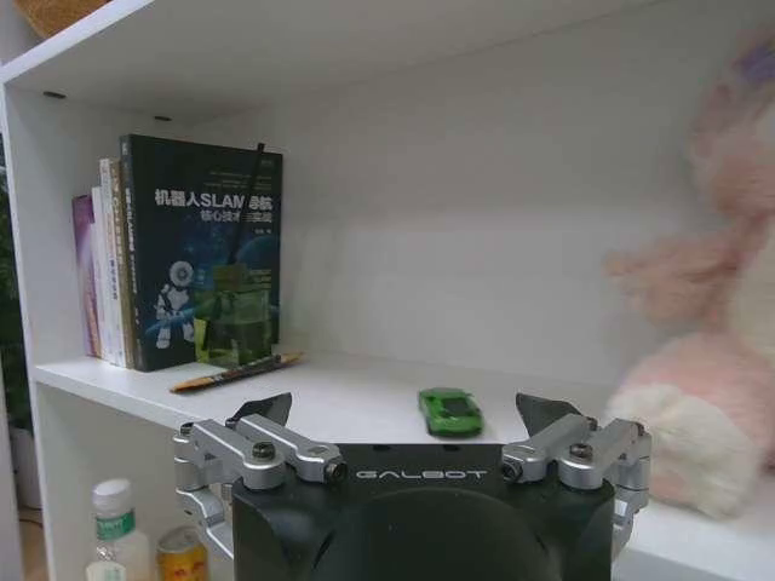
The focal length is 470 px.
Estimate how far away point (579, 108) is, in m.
0.406
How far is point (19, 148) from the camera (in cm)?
54.1
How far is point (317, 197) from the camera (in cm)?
59.0
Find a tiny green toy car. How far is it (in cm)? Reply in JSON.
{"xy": [451, 410], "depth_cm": 31.9}
